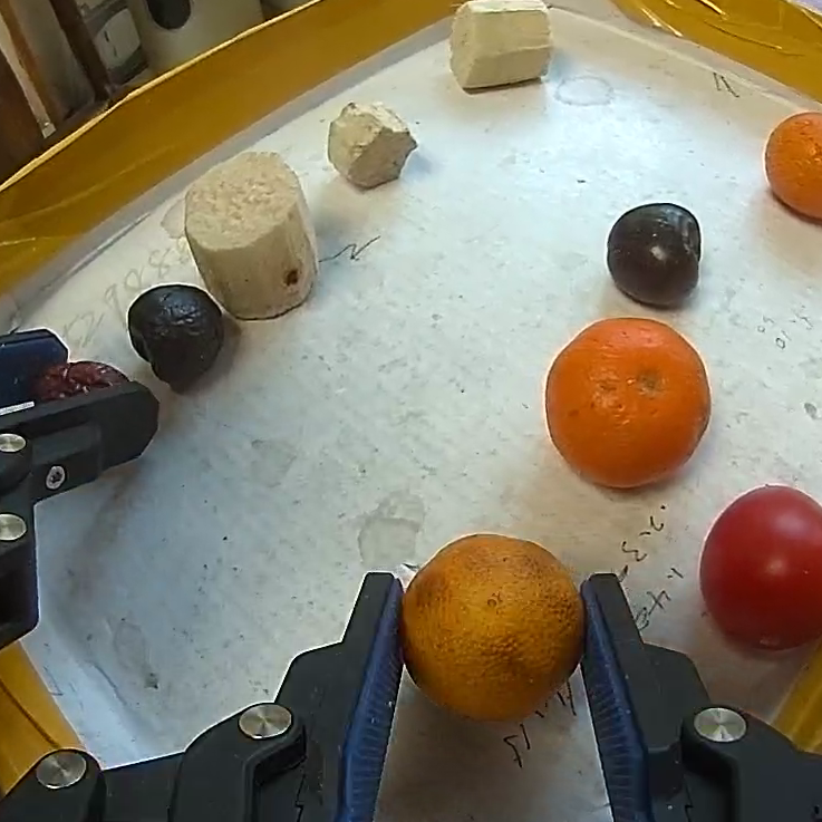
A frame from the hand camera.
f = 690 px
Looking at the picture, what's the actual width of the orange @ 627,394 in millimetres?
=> 34 millimetres
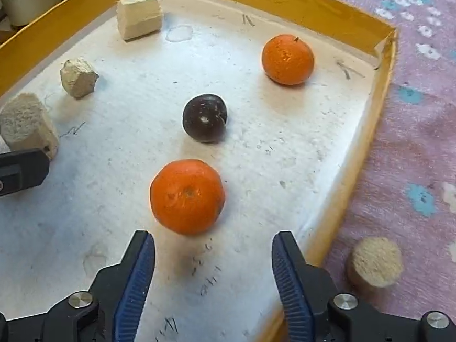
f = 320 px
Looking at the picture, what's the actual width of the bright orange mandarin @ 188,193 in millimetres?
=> 34 millimetres
